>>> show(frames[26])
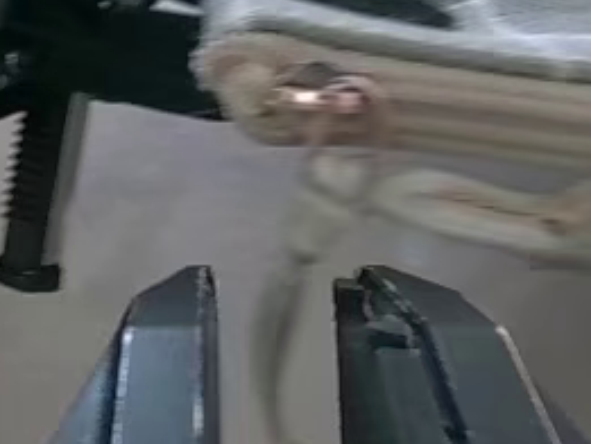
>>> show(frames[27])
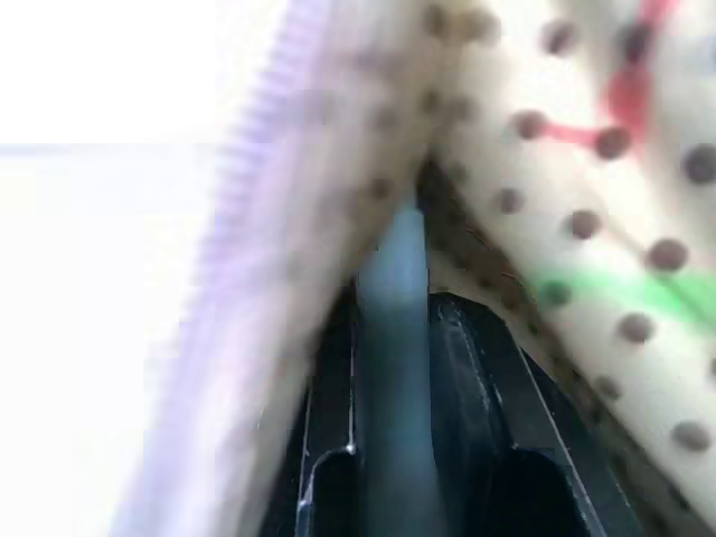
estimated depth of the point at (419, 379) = 7.5 centimetres
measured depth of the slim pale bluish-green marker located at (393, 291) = 7.8 centimetres
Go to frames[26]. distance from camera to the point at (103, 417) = 6.7 centimetres
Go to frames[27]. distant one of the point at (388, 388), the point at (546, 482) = the point at (388, 388)
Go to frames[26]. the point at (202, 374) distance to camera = 7.0 centimetres
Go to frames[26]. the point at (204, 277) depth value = 9.0 centimetres
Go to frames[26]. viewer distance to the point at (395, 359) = 7.6 centimetres
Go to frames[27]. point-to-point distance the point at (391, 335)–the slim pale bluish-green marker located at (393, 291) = 0.8 centimetres
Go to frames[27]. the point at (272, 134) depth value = 7.2 centimetres
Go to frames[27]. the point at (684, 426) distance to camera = 6.1 centimetres
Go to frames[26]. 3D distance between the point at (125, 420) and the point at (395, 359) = 2.3 centimetres
